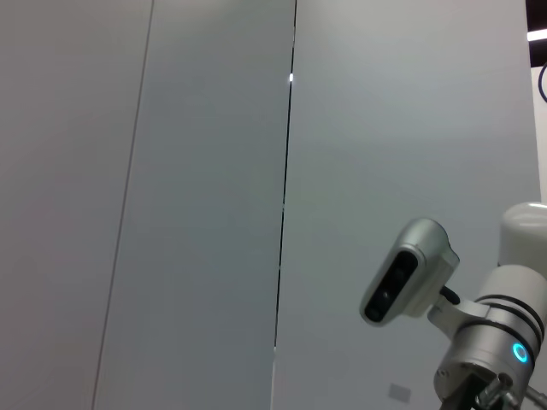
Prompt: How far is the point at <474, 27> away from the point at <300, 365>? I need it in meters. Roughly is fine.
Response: Approximately 0.60 m.

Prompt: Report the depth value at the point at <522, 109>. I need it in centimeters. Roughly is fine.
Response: Approximately 77 cm.

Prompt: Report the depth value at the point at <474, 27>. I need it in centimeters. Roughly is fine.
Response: Approximately 83 cm.

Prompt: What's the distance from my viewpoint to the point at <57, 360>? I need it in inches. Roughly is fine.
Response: Approximately 19 in.

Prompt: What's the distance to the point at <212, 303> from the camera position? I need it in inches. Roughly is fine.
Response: Approximately 27 in.

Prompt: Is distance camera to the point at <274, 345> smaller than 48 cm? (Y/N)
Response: N.

